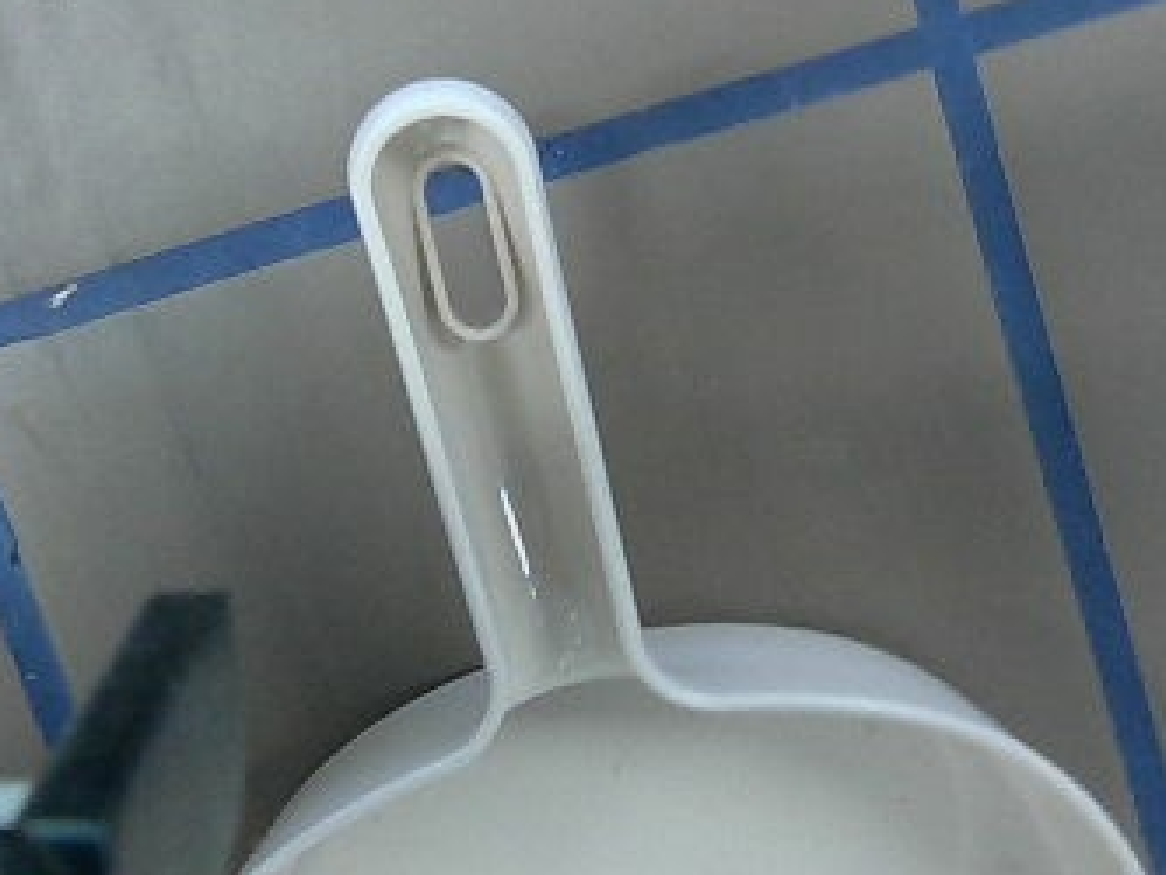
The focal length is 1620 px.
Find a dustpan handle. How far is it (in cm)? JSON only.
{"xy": [498, 386], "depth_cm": 35.8}
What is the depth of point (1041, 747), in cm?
37.3
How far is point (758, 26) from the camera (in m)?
0.354
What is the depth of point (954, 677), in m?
0.370
